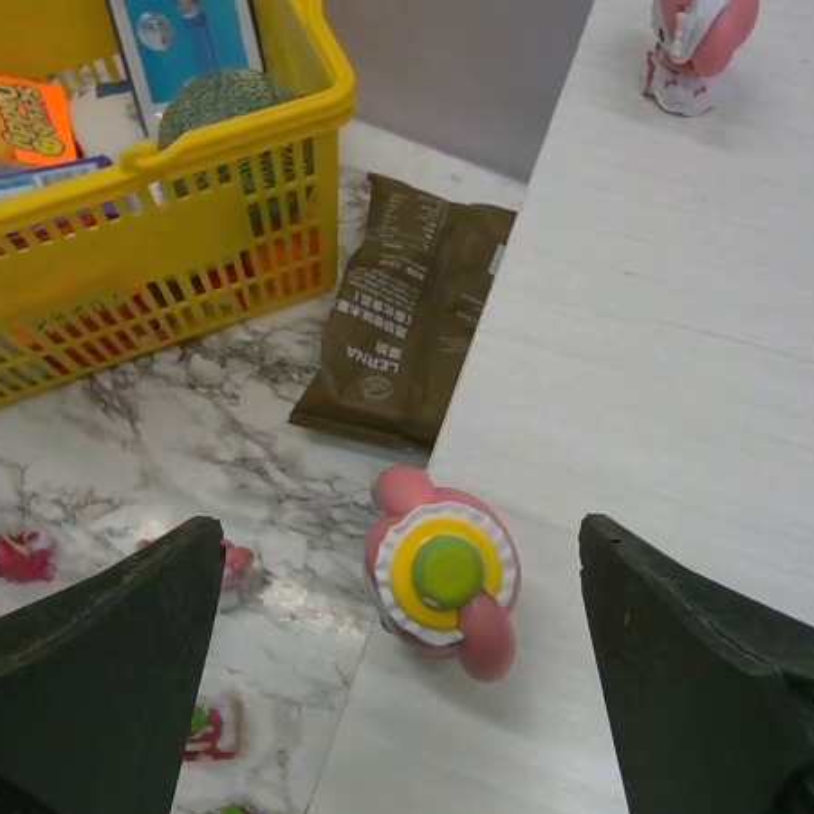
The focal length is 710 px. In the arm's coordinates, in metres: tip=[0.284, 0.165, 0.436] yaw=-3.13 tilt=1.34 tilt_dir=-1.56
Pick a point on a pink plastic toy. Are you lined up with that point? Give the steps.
Pink plastic toy: pixel (444, 573)
Spot straight below the gripper: (401, 556)
Offset right in the picture ≈ 0.010 m
Offset up in the picture ≈ -0.004 m
Picture right, in the arm's axes = (cos(yaw), sin(yaw)) = (cos(-3.13), sin(-3.13)) = (-1.000, -0.012)
Picture up, in the arm's axes = (-sin(yaw), cos(yaw)) = (0.012, -1.000)
Move = offset right × picture right + offset up × picture up = 0.010 × (-1.000, -0.012) + (-0.004) × (0.012, -1.000) = (-0.010, 0.004) m
New position = tip + move = (0.284, 0.165) + (-0.010, 0.004) = (0.274, 0.169) m
Length of the move = √((-0.010)² + 0.004²) = 0.011 m
Lined up (within 0.02 m)? 0.011 < 0.02, so yes
